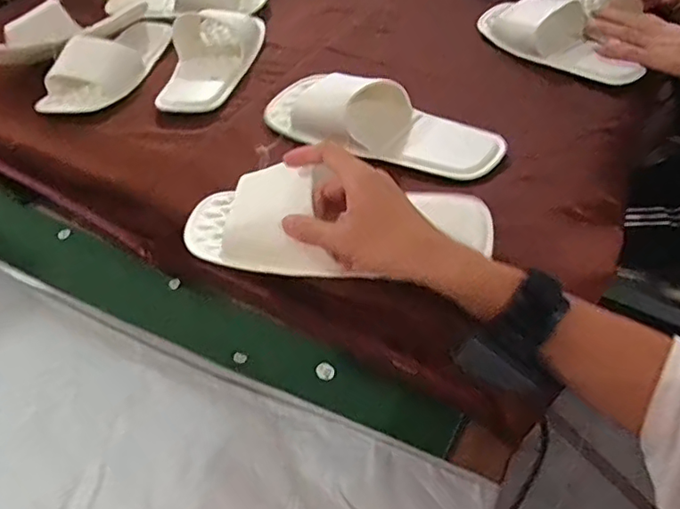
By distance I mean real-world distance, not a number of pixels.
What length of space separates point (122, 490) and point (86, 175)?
0.350 metres

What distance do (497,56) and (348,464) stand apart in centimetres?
55.2

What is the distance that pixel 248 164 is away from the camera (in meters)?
0.618

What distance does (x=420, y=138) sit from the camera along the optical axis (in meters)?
0.619

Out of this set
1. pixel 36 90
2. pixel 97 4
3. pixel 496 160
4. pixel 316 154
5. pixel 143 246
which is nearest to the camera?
pixel 316 154

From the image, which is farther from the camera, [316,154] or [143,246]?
[143,246]

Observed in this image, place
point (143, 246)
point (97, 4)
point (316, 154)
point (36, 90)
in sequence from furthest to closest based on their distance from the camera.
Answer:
point (97, 4), point (36, 90), point (143, 246), point (316, 154)

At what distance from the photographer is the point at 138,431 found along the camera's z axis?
526 mm

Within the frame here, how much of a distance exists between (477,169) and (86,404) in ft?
1.441

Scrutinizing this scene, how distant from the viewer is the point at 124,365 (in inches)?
22.37

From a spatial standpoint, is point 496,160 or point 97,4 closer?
point 496,160

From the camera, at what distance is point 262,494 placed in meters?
0.480

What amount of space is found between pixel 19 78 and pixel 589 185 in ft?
2.318

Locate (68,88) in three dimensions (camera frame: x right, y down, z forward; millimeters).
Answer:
(-337, -206, 713)

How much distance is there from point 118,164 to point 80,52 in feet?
0.569

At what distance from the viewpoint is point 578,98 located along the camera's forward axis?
0.692 metres

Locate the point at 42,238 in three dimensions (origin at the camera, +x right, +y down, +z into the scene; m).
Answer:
(-0.369, -0.020, 0.714)

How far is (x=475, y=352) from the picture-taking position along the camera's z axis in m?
0.418

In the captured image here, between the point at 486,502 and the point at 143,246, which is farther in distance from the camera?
the point at 143,246

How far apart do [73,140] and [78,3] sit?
0.327 metres

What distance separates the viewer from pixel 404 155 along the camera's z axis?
0.600 m

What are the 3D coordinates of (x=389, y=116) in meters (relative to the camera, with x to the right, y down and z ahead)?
(0.053, -0.150, 0.622)

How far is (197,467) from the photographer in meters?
0.500
